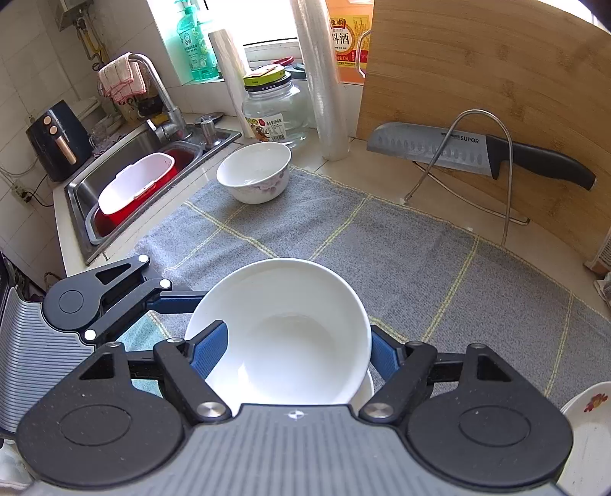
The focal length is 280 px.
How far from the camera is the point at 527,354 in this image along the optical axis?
0.20 meters

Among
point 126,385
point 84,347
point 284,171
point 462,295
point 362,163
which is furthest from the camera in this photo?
point 362,163

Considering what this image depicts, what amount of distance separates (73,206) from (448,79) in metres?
0.91

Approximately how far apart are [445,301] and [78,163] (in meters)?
1.21

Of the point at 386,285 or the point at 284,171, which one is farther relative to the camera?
the point at 284,171

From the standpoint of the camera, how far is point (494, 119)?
0.20 metres

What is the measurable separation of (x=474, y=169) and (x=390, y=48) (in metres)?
0.18

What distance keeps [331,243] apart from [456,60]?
267 mm

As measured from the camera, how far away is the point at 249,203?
0.39m

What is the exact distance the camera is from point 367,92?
322 mm

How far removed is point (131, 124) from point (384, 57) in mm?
1073

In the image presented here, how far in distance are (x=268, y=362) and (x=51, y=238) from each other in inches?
77.84

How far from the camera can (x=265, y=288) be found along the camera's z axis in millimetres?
159

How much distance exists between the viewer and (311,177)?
41.5 cm

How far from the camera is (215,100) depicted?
2.182 feet

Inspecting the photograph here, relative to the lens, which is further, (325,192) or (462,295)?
(325,192)

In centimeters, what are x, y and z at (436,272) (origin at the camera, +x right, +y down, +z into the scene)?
(15.0, 1.3, 27.7)

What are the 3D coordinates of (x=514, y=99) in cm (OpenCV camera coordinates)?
(22.4, -16.6, 18.9)

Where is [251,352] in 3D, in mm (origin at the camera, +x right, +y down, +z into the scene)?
(-25, 51, 153)

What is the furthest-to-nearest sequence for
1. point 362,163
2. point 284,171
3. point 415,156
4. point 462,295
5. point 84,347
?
point 362,163 → point 284,171 → point 415,156 → point 462,295 → point 84,347

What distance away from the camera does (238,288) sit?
15.8 cm

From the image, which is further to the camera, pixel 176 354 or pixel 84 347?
pixel 84 347

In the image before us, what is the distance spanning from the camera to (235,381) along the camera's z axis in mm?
143
